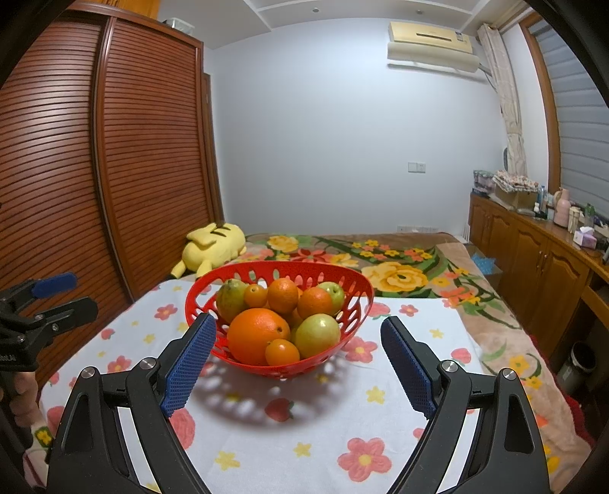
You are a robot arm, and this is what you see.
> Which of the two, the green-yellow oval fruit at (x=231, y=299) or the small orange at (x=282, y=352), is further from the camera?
I think the green-yellow oval fruit.
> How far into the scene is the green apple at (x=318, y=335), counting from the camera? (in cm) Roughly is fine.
Around 23 centimeters.
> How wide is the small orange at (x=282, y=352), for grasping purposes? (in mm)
My estimate is 35 millimeters.
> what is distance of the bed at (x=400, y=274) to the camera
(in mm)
Maybe 1012 millimeters.
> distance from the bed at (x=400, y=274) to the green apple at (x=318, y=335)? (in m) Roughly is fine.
They're about 0.90 meters apart.
